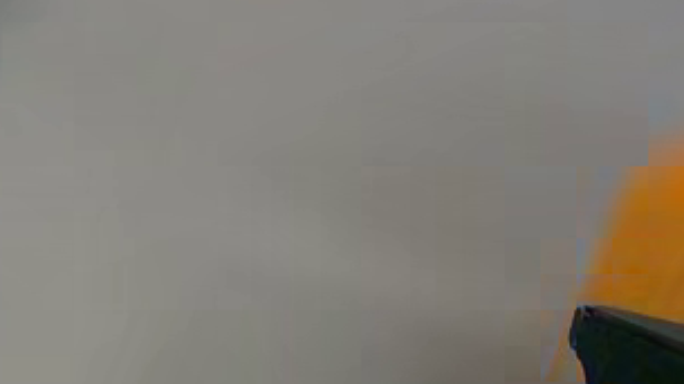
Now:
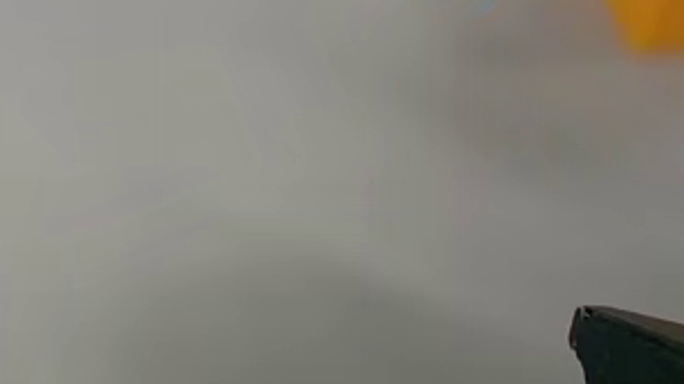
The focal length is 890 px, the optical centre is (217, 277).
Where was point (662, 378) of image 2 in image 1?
on the gripper
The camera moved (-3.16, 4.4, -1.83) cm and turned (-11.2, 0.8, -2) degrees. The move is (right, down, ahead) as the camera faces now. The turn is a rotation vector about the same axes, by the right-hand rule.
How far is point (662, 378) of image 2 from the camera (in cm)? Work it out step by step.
Match in image 1: it moves with the camera, so can't triangulate
Depth by eye ≈ 8.4 cm
